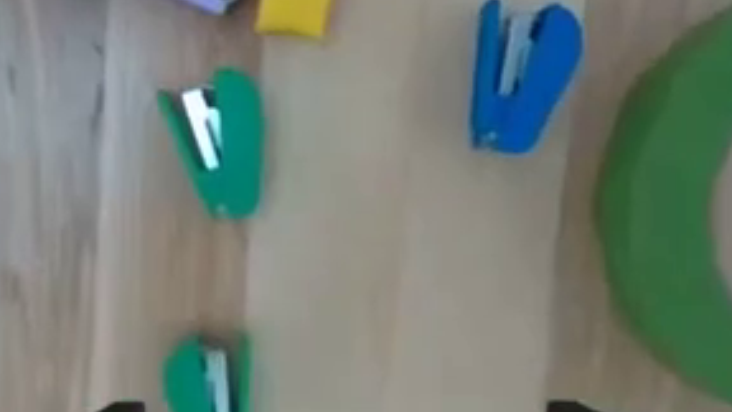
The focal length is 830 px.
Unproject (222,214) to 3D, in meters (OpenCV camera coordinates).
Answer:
(-0.039, 0.003, 0.218)

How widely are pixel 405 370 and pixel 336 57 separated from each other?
0.299ft

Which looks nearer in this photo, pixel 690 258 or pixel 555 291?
pixel 690 258

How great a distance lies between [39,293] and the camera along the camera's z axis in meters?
0.227

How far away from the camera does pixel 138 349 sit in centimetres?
23.1

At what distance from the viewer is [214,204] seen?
217 mm

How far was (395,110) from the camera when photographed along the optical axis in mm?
236

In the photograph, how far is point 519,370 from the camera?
0.244m

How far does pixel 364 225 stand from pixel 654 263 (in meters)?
0.077

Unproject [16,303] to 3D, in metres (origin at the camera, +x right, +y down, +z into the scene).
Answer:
(-0.101, 0.028, 0.226)

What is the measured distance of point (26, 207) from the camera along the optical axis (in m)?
0.225

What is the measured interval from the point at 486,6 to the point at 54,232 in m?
0.134

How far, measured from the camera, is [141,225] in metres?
0.229

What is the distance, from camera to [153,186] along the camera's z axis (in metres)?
0.229

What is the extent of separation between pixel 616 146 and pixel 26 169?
0.537 ft
